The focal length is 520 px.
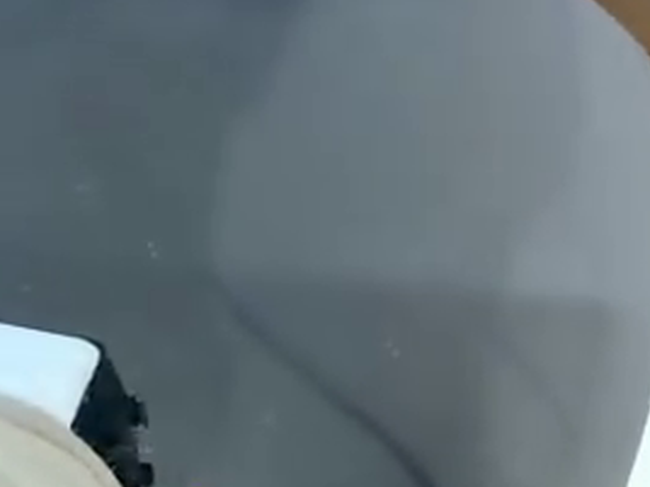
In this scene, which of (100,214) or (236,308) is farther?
(236,308)

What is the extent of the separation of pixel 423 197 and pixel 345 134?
2.47 inches

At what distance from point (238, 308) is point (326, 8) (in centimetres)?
17.0

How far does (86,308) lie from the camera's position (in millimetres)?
204

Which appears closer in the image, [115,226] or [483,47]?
[115,226]

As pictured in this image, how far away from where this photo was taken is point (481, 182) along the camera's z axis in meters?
0.33

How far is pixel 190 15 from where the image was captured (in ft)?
0.74

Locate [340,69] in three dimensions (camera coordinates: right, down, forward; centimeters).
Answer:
(1.3, -9.4, 27.1)

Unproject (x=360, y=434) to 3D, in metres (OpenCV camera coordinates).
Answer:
(0.025, 0.108, 0.286)

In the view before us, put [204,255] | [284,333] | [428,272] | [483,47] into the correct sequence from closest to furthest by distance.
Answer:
1. [204,255]
2. [284,333]
3. [428,272]
4. [483,47]

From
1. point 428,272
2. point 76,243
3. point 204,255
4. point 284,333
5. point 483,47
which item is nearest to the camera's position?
point 76,243

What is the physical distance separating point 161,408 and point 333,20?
22.3cm

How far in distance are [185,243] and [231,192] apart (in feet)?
0.11

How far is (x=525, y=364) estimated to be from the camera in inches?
14.48

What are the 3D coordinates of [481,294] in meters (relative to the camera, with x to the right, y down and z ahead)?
(0.107, 0.030, 0.333)

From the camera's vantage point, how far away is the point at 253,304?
0.25 meters

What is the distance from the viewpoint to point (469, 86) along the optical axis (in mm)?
325

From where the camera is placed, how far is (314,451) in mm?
270

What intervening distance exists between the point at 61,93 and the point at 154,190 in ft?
0.20

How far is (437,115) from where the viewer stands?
308 millimetres

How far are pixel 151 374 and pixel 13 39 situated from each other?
0.550 ft

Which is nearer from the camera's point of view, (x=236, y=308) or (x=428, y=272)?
(x=236, y=308)

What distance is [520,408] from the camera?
1.213 feet
